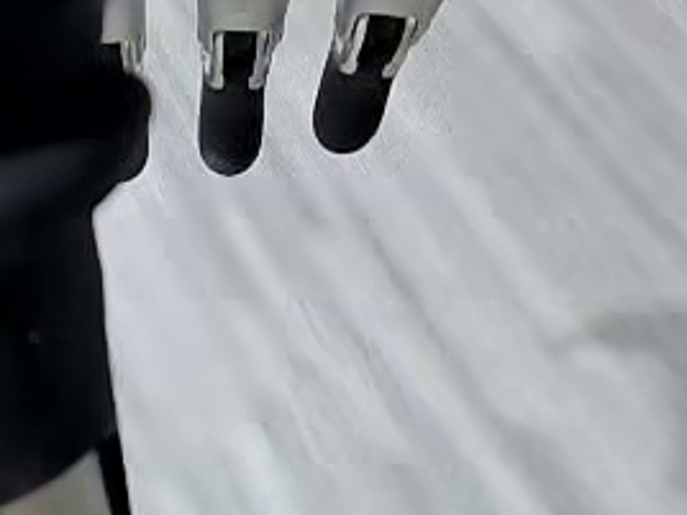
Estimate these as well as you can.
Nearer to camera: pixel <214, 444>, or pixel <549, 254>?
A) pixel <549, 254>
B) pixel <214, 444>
A
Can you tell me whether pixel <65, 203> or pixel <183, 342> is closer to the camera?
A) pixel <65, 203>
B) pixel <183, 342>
A
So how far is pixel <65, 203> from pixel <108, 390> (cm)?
2.5cm
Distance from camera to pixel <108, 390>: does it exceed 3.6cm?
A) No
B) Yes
B
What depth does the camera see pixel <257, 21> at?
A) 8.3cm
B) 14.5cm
B
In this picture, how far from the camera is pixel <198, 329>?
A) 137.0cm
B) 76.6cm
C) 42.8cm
B
